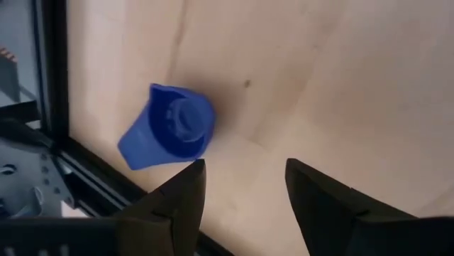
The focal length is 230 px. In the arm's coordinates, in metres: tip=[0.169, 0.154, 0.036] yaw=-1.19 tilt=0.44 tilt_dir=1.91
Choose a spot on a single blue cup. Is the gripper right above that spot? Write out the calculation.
Single blue cup: pixel (170, 129)
Where the gripper would land: (277, 136)
Error right in the picture ≈ -0.084 m
Error up in the picture ≈ -0.004 m
Picture right, in the arm's axes = (cos(yaw), sin(yaw)) = (cos(-1.19), sin(-1.19)) = (0.372, -0.928)
Picture up, in the arm's axes = (-sin(yaw), cos(yaw)) = (0.928, 0.372)
Move = error right * picture right + error up * picture up = -0.084 * (0.372, -0.928) + (-0.004) * (0.928, 0.372) = (-0.035, 0.076) m
New position = tip + move = (0.169, 0.154) + (-0.035, 0.076) = (0.134, 0.230) m
Distance to move = sqrt((-0.035)^2 + 0.076^2) = 0.084 m
Lined up (within 0.02 m)? 0.084 >= 0.02, so no
